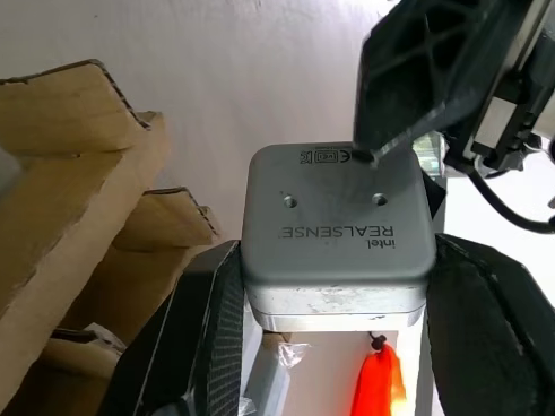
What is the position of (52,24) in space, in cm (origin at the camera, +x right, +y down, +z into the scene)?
(-6.7, -5.5, 13.6)

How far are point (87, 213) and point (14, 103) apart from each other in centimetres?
3.5

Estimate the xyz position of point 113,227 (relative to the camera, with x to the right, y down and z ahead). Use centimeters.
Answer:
(-3.8, 0.5, 10.5)

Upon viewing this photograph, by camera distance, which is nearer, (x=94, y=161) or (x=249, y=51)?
(x=94, y=161)

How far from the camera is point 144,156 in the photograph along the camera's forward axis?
0.115 m

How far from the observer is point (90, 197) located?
101 mm

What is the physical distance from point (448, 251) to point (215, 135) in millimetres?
153

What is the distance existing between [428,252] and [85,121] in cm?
8.4

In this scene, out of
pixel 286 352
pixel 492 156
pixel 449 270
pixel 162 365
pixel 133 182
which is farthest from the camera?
pixel 286 352

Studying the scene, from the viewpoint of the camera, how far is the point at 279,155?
4.35 inches

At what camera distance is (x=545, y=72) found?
0.137m

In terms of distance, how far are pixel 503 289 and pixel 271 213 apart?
5.0 cm

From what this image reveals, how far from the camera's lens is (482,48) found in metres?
0.084

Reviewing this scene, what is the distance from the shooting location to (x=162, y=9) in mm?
185

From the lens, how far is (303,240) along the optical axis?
0.309 ft

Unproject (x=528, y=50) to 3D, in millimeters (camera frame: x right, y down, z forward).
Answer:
(74, -47, 130)

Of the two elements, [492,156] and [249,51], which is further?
[249,51]

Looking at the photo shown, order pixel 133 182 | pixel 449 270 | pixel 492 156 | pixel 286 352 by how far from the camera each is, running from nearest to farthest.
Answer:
pixel 449 270 → pixel 133 182 → pixel 492 156 → pixel 286 352

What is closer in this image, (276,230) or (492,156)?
(276,230)

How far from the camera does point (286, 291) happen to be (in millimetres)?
92

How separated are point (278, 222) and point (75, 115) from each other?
5.6 cm

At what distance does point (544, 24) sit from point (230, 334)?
12.4 centimetres

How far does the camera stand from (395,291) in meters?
0.090
